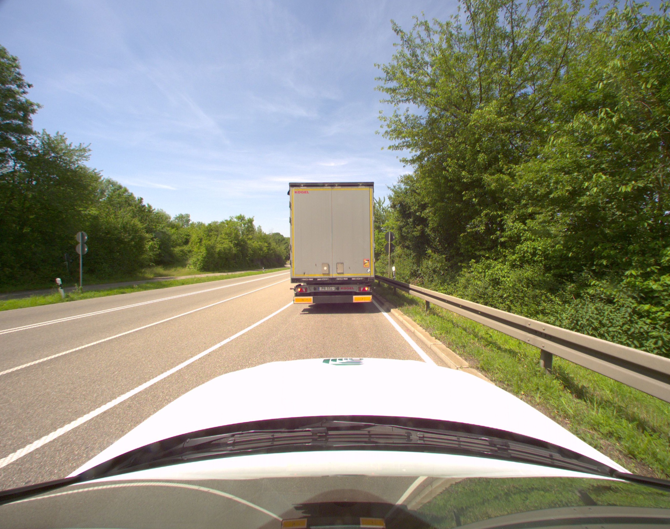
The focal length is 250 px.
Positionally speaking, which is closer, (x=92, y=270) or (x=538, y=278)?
(x=538, y=278)

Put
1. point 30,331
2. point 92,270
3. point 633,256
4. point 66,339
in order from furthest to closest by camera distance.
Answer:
1. point 92,270
2. point 30,331
3. point 66,339
4. point 633,256

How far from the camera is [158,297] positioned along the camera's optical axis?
12.1 metres

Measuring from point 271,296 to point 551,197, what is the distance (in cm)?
1053

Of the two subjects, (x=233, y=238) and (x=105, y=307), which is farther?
(x=233, y=238)

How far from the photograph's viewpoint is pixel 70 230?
71.4 feet

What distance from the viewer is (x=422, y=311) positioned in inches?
271

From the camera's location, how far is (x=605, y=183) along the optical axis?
168 inches

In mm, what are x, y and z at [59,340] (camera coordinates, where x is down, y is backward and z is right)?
(1585, -5232, -5851)

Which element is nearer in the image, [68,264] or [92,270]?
[68,264]

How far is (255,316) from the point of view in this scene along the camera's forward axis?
7.35 m

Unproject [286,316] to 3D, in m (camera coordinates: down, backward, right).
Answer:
(1.53, -7.25, -1.56)

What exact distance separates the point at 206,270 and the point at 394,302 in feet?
133

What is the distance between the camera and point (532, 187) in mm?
5005

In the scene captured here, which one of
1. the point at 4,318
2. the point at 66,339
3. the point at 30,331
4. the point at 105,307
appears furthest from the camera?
the point at 105,307

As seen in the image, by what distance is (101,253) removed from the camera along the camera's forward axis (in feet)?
75.8

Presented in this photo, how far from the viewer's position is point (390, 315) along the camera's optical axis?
728cm

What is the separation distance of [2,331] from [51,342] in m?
2.38

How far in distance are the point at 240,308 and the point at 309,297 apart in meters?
2.56

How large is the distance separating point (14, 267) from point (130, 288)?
6.69 m

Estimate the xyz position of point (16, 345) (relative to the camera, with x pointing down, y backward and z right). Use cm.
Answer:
(159, -487, -627)

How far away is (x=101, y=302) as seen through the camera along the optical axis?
10.8 metres

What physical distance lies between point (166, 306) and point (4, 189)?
61.2 feet
